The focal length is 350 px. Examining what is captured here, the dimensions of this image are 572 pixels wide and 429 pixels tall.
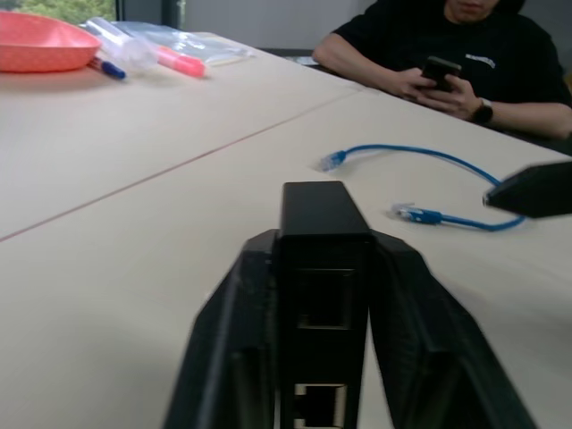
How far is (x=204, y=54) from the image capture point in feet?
1.957

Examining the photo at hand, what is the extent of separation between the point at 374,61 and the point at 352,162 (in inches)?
29.78

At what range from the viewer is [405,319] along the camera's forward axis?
0.203 feet

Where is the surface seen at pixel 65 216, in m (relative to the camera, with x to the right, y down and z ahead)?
(-0.127, 0.000, 0.201)

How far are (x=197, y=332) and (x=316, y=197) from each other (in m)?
0.053

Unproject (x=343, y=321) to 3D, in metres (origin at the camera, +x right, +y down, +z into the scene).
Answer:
(0.013, 0.023, 0.079)

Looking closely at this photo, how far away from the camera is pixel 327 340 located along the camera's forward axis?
0.261ft

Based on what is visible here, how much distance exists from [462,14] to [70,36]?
0.899 metres

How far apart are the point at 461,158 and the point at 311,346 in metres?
0.421

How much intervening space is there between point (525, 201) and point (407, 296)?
0.159m

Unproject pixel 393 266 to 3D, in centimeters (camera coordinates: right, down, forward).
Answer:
(2.2, 1.0, 7.2)

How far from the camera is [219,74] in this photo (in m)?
0.534

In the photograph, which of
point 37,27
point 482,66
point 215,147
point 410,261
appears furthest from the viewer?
point 482,66

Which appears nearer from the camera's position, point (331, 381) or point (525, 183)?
point (331, 381)

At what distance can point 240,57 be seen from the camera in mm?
644

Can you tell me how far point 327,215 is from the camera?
0.287 feet

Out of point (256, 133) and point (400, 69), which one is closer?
point (256, 133)

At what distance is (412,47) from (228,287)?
1.038 meters

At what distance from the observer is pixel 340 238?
0.075 m

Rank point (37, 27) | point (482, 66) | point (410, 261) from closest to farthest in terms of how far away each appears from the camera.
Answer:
point (410, 261) < point (37, 27) < point (482, 66)

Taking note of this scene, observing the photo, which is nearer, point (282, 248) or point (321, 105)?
point (282, 248)

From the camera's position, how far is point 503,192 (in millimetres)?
182

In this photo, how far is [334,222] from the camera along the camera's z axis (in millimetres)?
83
